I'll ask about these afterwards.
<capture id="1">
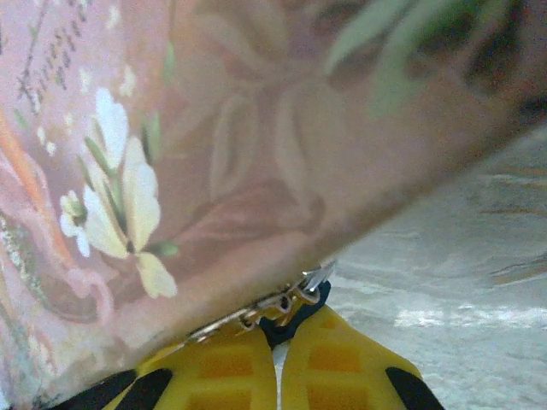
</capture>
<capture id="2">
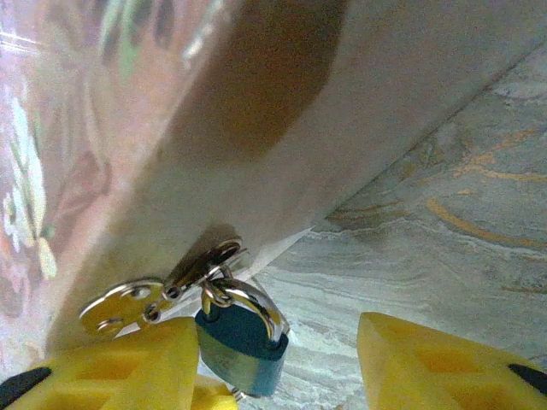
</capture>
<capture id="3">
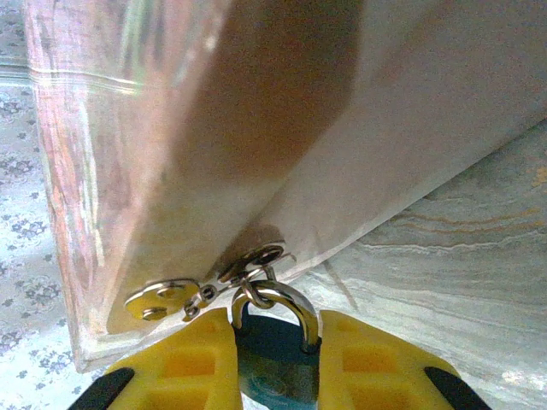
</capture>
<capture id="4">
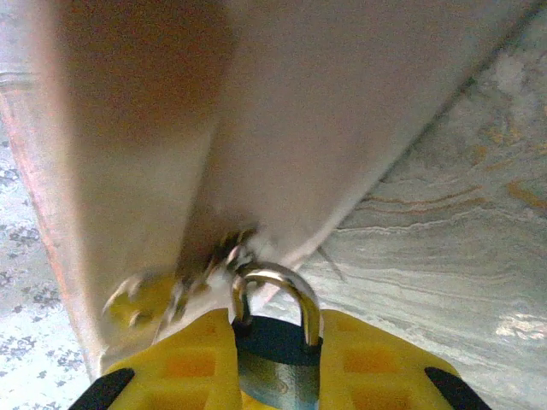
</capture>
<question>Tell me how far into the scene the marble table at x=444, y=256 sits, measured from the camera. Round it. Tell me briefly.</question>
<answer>Depth: 10 cm.</answer>
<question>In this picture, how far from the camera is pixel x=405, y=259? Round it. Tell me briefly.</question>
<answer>Estimated at 11 cm.</answer>
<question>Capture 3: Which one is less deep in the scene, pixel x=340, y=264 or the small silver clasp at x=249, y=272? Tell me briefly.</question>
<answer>The small silver clasp at x=249, y=272, I think.</answer>
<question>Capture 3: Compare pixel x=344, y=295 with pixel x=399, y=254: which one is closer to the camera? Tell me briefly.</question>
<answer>Pixel x=399, y=254 is closer to the camera.</answer>
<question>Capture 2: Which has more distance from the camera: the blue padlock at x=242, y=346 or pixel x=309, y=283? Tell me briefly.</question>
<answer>Pixel x=309, y=283 is further away.</answer>
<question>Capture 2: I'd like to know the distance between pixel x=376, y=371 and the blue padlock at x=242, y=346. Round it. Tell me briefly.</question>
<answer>3 cm or so.</answer>
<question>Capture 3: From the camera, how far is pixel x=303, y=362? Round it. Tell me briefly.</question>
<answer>Close to 7 cm.</answer>
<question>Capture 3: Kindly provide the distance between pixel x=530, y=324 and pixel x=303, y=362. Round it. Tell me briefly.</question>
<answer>Best guess: 7 cm.</answer>
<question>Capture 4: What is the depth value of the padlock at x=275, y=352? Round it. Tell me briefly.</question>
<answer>Depth: 8 cm.</answer>
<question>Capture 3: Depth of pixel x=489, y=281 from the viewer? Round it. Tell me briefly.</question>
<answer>Somewhere near 10 cm.</answer>
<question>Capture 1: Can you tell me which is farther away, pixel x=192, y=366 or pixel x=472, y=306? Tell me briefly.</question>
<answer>My answer is pixel x=472, y=306.</answer>
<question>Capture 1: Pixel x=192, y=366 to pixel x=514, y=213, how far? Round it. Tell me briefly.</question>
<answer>Around 10 cm, point to point.</answer>
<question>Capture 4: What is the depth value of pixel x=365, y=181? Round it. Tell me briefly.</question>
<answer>It's about 11 cm away.</answer>
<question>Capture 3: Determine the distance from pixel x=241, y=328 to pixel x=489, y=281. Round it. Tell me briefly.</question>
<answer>Around 7 cm, point to point.</answer>
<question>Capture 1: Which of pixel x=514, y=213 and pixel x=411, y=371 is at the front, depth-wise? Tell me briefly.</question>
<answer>Pixel x=411, y=371 is nearer the lens.</answer>
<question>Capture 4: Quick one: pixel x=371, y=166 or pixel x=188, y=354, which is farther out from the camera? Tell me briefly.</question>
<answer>Probably pixel x=371, y=166.</answer>
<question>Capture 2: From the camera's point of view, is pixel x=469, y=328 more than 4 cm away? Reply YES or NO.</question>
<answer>YES</answer>
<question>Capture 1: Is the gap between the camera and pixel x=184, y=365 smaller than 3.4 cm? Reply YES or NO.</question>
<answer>NO</answer>
